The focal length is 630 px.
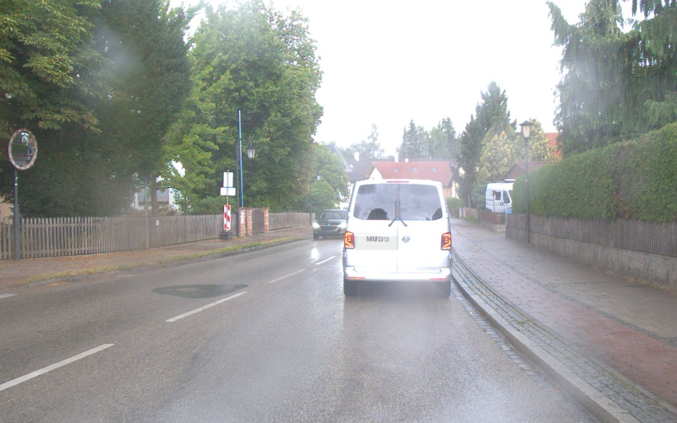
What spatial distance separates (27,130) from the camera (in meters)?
16.0

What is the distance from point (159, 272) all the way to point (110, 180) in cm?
537

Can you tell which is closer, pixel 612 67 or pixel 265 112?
pixel 612 67

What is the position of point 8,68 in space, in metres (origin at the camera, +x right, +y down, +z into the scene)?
(-7.04, -2.90, 13.55)

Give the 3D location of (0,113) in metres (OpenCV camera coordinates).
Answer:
(-8.20, -2.27, 15.43)

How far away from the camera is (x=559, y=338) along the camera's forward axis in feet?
22.7

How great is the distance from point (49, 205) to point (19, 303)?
8.95 meters

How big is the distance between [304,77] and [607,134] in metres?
26.7

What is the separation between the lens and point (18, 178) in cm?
1730

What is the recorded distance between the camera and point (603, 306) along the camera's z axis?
8736mm

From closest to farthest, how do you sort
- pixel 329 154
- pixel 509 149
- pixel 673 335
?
pixel 673 335
pixel 509 149
pixel 329 154

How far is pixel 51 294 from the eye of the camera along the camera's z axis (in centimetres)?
1080

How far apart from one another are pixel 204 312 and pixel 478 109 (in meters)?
48.0

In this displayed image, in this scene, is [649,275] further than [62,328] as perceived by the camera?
Yes

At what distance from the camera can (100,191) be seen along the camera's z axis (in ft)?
59.5

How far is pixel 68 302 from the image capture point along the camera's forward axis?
997 cm

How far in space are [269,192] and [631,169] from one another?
28.6m

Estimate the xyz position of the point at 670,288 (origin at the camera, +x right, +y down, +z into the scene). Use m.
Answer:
(5.37, 1.18, 10.09)

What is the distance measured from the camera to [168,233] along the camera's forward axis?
2209cm

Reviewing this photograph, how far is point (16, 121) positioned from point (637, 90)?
48.9 feet

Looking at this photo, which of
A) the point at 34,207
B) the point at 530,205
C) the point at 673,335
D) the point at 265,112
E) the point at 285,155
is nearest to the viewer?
the point at 673,335

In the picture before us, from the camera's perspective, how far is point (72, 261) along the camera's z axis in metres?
16.2
